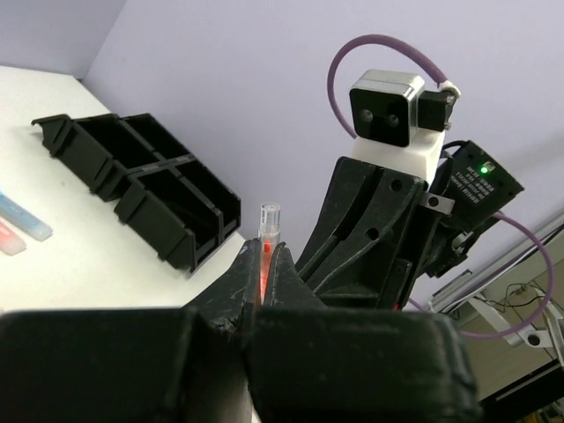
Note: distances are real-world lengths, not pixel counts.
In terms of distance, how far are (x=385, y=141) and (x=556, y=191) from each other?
2.181 ft

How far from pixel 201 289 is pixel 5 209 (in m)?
0.297

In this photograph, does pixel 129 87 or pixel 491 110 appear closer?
pixel 491 110

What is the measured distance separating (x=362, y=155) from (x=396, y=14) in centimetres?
57.8

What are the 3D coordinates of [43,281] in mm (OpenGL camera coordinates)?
(-286, -80, -411)

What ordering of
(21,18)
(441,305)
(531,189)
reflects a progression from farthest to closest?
1. (441,305)
2. (531,189)
3. (21,18)

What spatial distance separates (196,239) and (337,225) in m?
0.497

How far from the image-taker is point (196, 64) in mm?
782

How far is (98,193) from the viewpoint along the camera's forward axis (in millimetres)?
575

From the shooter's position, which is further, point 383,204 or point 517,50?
point 517,50

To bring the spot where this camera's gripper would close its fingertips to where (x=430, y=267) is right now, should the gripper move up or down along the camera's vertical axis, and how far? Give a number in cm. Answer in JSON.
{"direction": "down", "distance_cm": 3.4}

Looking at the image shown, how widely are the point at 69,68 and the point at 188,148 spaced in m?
0.322

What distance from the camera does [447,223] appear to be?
265 millimetres

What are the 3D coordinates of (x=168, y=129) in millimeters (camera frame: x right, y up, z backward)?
(-276, 206, -840)

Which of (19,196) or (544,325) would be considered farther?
(544,325)

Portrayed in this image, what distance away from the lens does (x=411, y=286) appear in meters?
0.224

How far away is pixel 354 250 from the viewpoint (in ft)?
0.634

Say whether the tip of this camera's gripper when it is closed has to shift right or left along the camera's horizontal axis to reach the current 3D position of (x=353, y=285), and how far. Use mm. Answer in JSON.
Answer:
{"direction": "right", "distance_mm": 50}

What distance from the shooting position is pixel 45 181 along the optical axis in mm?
523

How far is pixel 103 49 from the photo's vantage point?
821mm

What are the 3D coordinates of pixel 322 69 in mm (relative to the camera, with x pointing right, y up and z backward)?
(86, 306, -727)

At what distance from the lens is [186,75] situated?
2.605 ft

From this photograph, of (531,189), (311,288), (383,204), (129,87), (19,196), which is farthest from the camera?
(129,87)

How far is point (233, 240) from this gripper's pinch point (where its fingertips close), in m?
0.642

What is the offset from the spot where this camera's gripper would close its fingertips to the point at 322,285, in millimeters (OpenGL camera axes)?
(27, -21, -33)

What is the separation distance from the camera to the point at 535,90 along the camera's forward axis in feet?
2.127

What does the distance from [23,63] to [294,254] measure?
0.706m
